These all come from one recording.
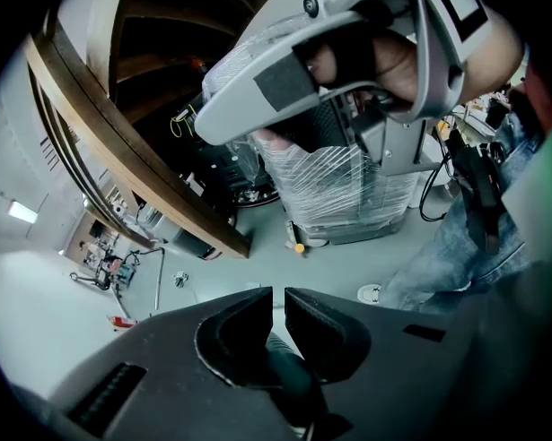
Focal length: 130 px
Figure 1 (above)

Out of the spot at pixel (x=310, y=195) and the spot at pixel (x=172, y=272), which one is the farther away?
spot at pixel (x=172, y=272)
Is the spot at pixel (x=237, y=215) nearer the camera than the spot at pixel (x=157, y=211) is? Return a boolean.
False
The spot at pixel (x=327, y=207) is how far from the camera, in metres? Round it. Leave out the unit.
0.65
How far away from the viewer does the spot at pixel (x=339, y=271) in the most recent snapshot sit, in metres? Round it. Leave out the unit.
0.91
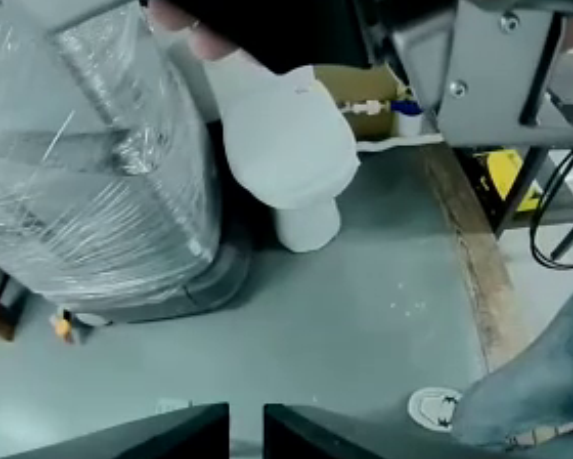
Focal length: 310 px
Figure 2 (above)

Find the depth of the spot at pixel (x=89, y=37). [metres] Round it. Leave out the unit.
0.49
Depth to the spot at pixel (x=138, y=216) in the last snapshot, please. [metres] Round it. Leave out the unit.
0.72
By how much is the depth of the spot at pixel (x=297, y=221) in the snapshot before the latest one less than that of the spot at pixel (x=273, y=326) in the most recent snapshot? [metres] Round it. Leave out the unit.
0.28
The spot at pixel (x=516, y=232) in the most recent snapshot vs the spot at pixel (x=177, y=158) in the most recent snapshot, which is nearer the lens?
spot at pixel (x=177, y=158) in the most recent snapshot
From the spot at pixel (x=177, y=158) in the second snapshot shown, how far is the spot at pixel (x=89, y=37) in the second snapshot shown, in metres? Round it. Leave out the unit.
0.36
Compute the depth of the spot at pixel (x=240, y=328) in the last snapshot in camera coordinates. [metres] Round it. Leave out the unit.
1.11
